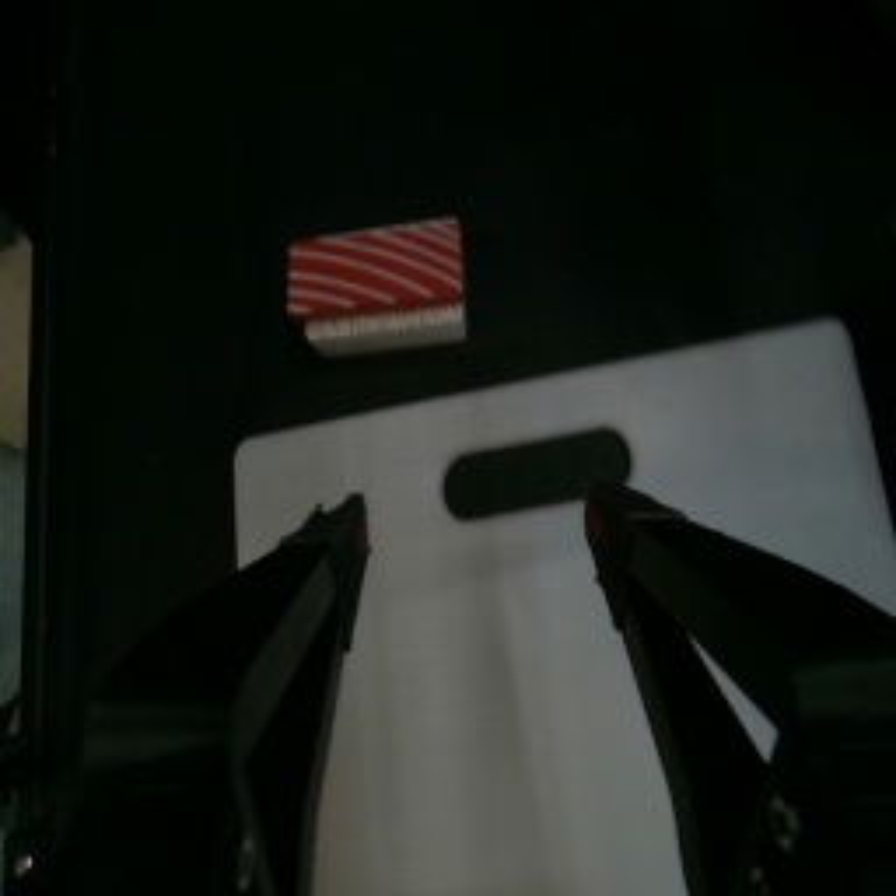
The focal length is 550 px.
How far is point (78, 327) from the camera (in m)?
0.289
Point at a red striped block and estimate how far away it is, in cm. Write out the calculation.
Position in the image: (376, 288)
Opposite edges: (287, 300), (464, 278)
Span in pixels = sqrt((464 - 287)^2 + (300 - 278)^2) = 178 px
Physical span: about 8.1 cm
Distance from the camera = focal length * physical span / span in pixels = 550 * 8.1 / 178 = 25.0 cm
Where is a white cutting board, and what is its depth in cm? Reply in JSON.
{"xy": [561, 666], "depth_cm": 23.2}
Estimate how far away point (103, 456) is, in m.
0.274
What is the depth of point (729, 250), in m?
0.258
